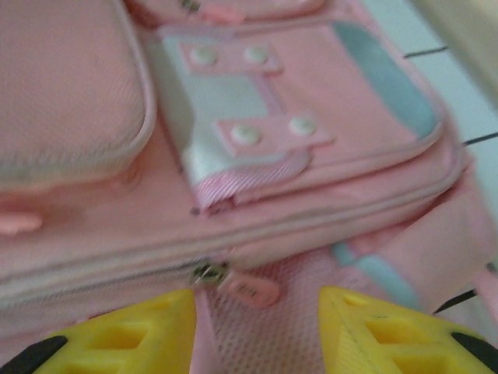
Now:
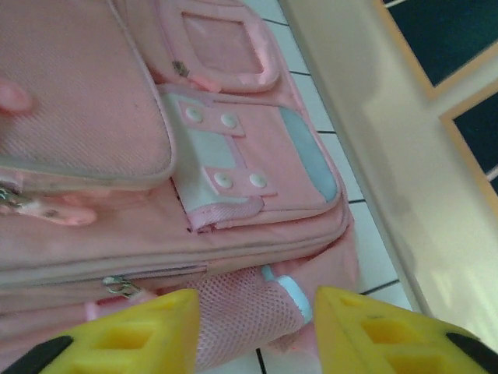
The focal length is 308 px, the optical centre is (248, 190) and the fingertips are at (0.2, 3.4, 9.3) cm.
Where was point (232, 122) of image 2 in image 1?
[262, 56]
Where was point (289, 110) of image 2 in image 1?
[348, 25]
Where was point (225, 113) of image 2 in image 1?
[250, 46]
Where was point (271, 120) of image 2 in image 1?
[321, 42]
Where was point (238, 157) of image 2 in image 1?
[271, 100]
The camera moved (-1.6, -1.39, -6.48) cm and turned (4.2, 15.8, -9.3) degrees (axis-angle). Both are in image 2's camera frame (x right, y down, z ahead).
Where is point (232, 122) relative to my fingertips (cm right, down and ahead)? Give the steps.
Same point in image 1: (262, 56)
Lens distortion: small
With the camera's turn undone = (262, 56) rotated by (-4.2, -15.8, 9.3) degrees = (197, 77)
Disparity in y = 77 - 122 = -45 px
Pixels from centre = 77 - 190 = -113 px
Depth = (focal length × move down - pixels from centre × move ahead) / disparity = (308 × (-1.39) - (-113) × (-6.48)) / (-45) = (-428.12 - 732.24) / (-45) = -1160.36 / (-45) = 25.8 cm
Right of the camera = (x - centre x) × depth / focal length = (232 - 248) × 25.8 / 308 = -1.3 cm
Down from the camera = (y - centre y) × depth / focal length = (122 - 190) × 25.8 / 308 = -5.7 cm
From the fingertips = (right, down, depth) - fingertips = (-1.3, -5.7, 25.8) - (0.2, 3.4, 9.3) = (-1.5, -9.1, 16.5) cm
Would the fingertips close on that exact spot? no
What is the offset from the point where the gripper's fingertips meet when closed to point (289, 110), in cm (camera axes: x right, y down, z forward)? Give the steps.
Same point in image 1: (348, 25)
Lens distortion: small
With the camera's turn undone = (348, 25) rotated by (-4.2, -15.8, 9.3) degrees = (279, 71)
Disparity in y = 71 - 110 = -39 px
Pixels from centre = 71 - 190 = -119 px
Depth = (focal length × move down - pixels from centre × move ahead) / disparity = (308 × (-1.39) - (-119) × (-6.48)) / (-39) = (-428.12 - 771.12) / (-39) = -1199.24 / (-39) = 30.7 cm
Right of the camera = (x - centre x) × depth / focal length = (289 - 248) × 30.7 / 308 = 4.1 cm
Down from the camera = (y - centre y) × depth / focal length = (110 - 190) × 30.7 / 308 = -8.0 cm
From the fingertips = (right, down, depth) - fingertips = (4.1, -8.0, 30.7) - (0.2, 3.4, 9.3) = (3.9, -11.4, 21.4) cm
Would the fingertips close on that exact spot? no
